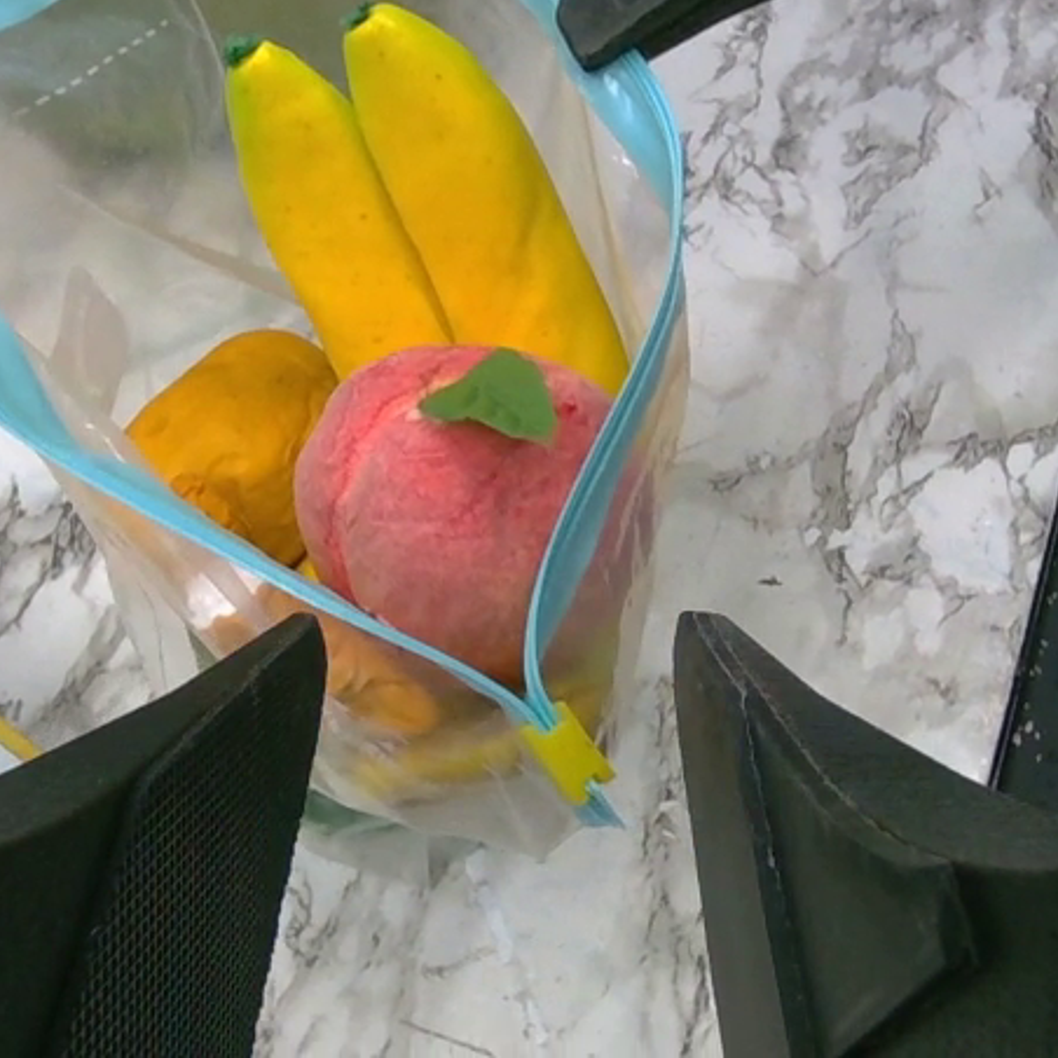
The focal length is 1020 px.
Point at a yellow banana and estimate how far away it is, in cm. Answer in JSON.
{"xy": [452, 146], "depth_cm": 21.5}
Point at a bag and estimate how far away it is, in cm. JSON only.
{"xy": [10, 122], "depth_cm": 19.8}
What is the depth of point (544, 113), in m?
0.225
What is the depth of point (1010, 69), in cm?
50.7
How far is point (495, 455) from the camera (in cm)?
18.6
